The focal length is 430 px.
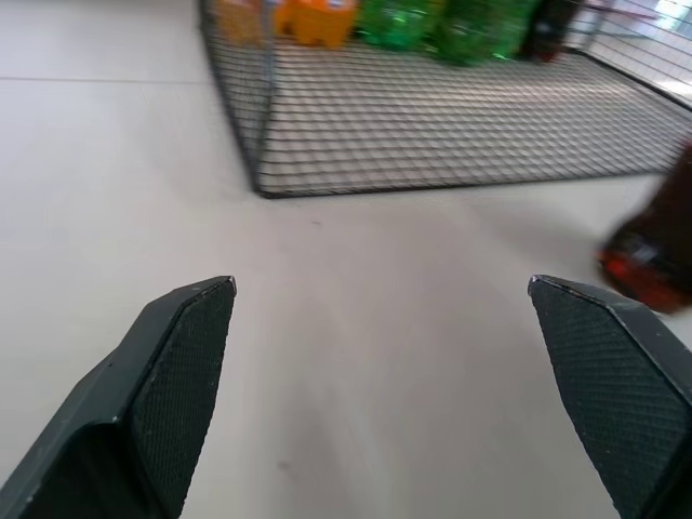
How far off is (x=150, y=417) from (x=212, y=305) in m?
0.028

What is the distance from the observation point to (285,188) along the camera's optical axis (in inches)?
9.01

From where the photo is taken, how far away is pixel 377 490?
0.129 meters

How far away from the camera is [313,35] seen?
382mm

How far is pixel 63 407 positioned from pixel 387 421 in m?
0.108

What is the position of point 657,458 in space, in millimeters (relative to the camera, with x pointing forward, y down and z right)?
(61, 29, 45)

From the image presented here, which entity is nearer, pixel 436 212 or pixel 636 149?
pixel 436 212

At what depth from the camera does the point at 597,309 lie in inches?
2.94

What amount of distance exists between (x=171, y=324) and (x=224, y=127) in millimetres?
215

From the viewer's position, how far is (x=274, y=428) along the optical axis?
5.39 inches

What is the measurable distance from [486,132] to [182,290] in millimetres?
296

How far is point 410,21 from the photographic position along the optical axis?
1.305ft

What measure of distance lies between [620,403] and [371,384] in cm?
9.6

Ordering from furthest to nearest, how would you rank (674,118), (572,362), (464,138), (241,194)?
(674,118), (464,138), (241,194), (572,362)

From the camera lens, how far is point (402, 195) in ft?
0.814

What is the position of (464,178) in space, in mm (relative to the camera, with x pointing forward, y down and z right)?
(271, -52, 75)

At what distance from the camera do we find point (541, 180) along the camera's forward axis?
28.8cm

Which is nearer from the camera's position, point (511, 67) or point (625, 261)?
point (625, 261)

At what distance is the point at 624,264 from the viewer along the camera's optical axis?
9.05 inches

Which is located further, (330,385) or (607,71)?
(607,71)

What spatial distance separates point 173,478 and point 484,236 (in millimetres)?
202

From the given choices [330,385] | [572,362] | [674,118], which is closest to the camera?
[572,362]

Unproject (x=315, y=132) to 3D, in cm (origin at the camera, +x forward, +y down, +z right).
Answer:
(27.6, -8.3, -2.0)
